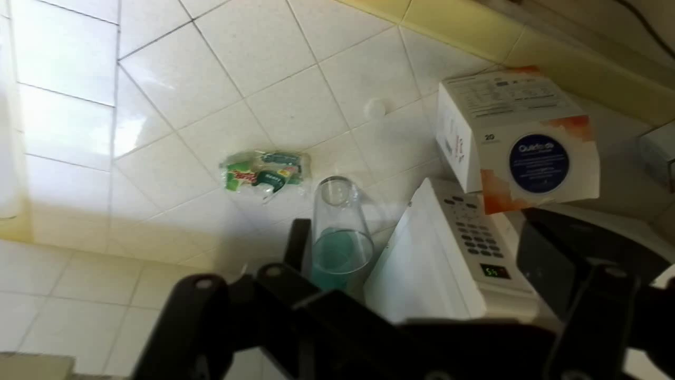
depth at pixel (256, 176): 57.3 cm
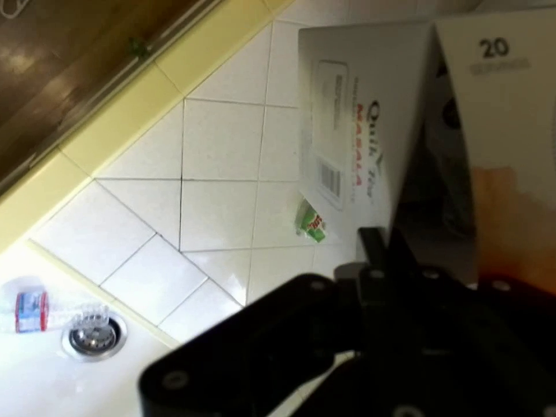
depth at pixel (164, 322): 66.7 cm
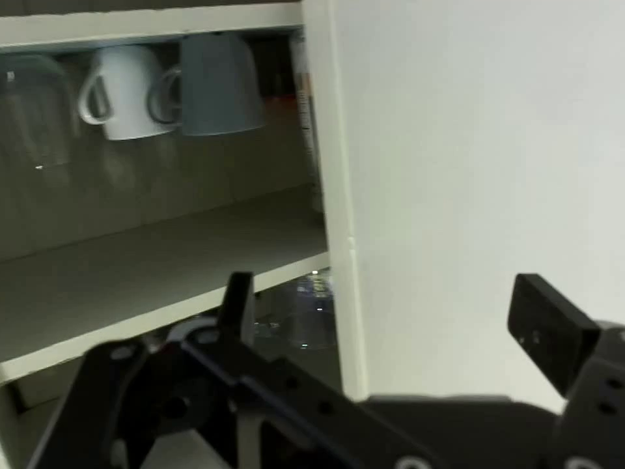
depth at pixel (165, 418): 11.2 cm
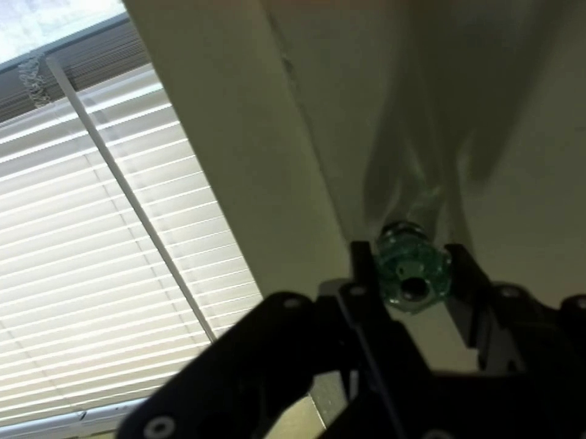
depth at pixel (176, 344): 70.2 cm
